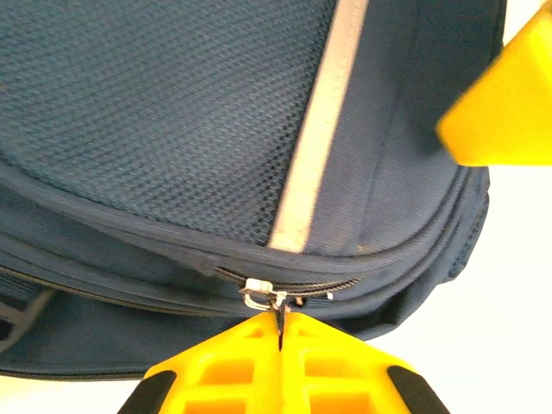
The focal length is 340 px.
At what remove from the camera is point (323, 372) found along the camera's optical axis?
0.240ft

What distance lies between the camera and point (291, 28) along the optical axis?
0.10 meters

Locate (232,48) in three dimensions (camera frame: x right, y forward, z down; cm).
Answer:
(-1.3, 9.8, -4.6)

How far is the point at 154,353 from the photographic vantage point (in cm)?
13.8

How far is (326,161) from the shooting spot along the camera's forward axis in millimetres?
100

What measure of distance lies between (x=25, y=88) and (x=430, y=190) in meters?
0.12

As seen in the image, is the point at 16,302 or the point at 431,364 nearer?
the point at 16,302

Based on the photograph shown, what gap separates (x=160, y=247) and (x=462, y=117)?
3.69 inches

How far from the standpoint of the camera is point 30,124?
0.260 ft

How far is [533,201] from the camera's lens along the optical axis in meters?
0.33

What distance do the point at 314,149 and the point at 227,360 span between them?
0.06 metres

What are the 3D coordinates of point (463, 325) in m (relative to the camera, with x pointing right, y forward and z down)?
(0.135, 0.243, 0.086)

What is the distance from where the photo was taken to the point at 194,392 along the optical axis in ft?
0.19

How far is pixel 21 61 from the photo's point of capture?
8.0 cm

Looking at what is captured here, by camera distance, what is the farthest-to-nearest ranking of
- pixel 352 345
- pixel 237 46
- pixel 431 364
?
pixel 431 364
pixel 237 46
pixel 352 345

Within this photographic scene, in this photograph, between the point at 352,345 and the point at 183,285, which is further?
the point at 183,285

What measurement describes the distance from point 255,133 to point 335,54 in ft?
0.12

